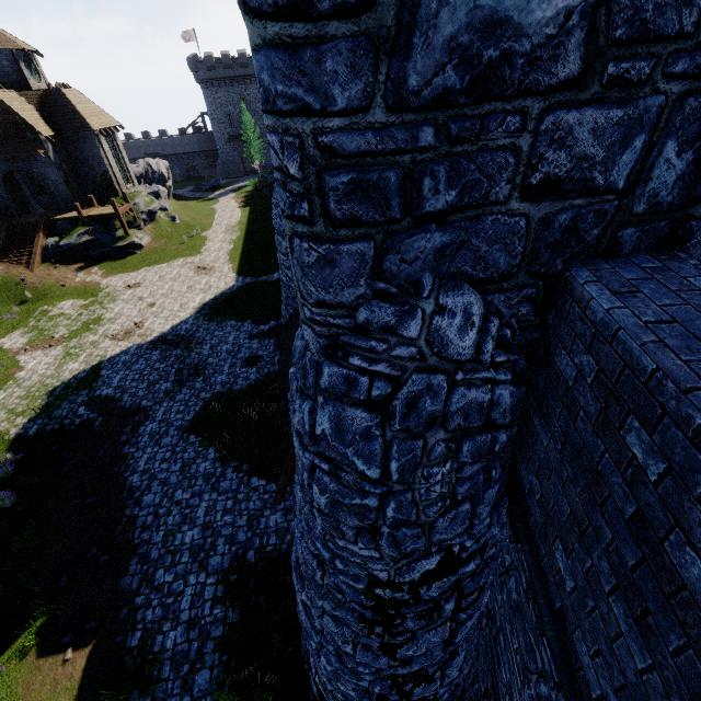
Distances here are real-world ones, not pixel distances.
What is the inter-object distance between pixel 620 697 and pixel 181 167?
259 feet

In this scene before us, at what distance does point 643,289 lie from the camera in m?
2.41

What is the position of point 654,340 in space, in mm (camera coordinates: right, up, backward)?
(1706, 58, -1968)

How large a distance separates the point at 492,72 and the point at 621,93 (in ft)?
2.93

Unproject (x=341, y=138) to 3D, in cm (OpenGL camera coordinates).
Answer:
(-5, 124, -205)

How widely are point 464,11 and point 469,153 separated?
2.20ft

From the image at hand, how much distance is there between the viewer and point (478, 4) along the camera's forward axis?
181cm

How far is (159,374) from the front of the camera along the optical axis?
61.5ft

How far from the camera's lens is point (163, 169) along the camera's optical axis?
41.6 metres

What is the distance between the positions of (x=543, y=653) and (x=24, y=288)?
36231 millimetres

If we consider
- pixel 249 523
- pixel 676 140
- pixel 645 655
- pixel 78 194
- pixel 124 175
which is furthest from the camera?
pixel 124 175

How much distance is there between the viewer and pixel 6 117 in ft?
92.0

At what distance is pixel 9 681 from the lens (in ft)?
29.9

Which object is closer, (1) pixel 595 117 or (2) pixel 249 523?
(1) pixel 595 117

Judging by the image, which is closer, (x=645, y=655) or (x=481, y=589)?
(x=645, y=655)

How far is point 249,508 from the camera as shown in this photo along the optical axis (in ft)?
41.0

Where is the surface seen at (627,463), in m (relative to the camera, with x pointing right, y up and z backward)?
(1.62, -0.66, -2.05)

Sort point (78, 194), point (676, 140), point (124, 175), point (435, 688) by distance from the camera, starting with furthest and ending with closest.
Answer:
point (124, 175) > point (78, 194) > point (435, 688) > point (676, 140)

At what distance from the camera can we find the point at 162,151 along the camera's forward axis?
62688 millimetres

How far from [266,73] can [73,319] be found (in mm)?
28704

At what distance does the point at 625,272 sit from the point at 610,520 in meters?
1.76

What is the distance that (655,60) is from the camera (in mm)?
2100

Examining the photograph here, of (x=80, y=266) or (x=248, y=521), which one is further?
(x=80, y=266)
